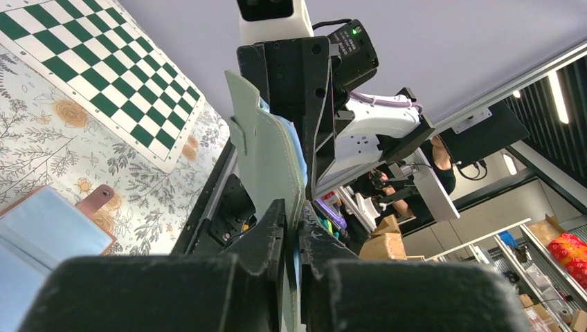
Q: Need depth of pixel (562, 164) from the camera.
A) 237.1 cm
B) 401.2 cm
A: B
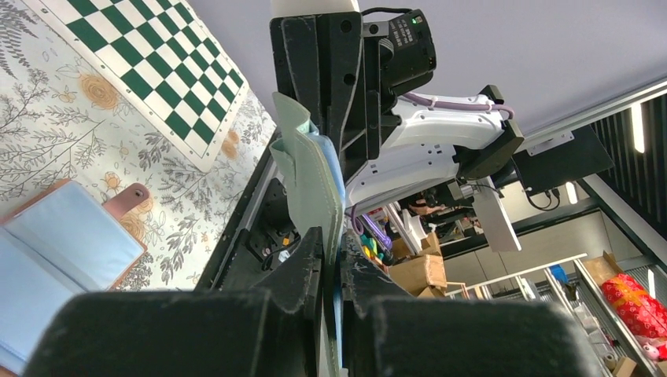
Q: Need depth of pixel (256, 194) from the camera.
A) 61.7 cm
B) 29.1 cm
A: A
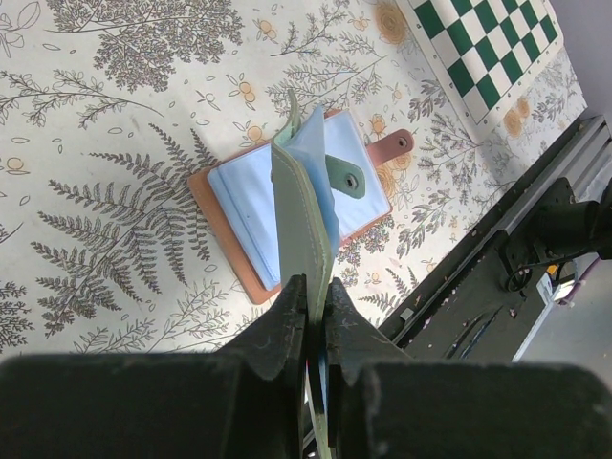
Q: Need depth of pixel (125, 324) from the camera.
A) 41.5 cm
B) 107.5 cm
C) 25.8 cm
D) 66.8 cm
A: C
